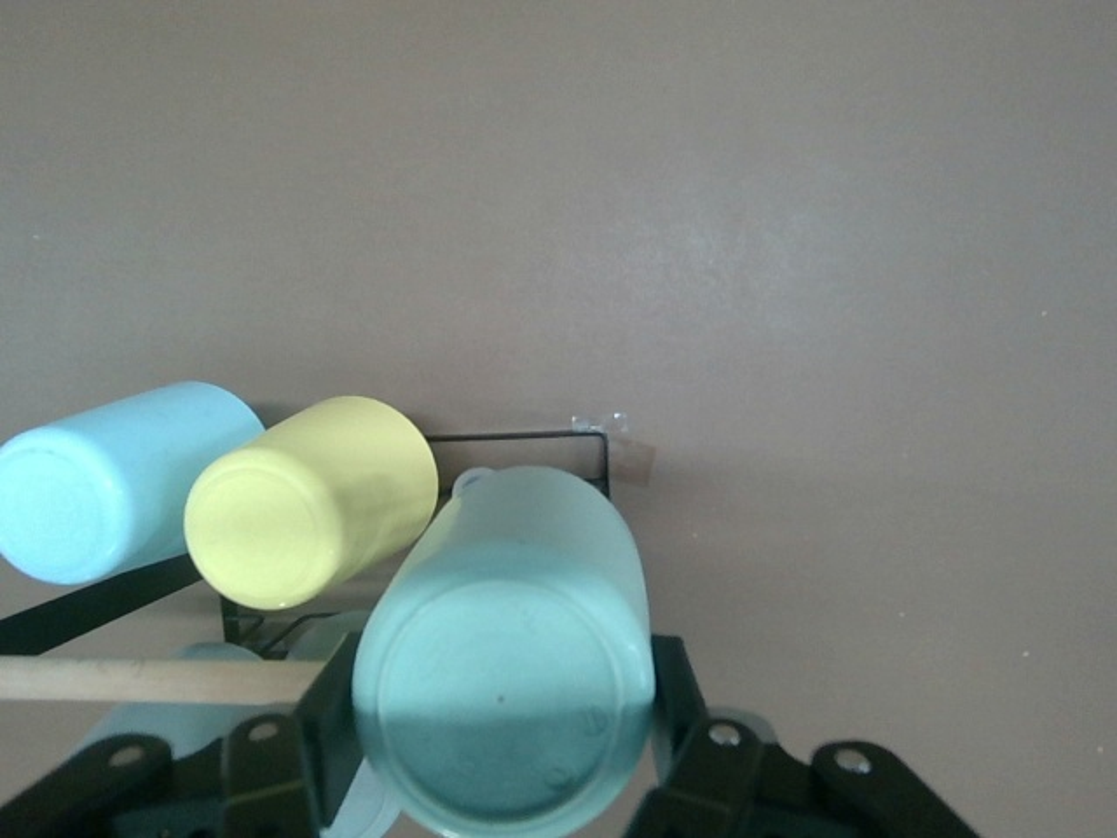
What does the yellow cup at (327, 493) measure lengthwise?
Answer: 0.103 m
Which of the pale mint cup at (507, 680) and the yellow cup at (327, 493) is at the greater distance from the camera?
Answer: the yellow cup
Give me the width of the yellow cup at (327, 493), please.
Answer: 0.061 m
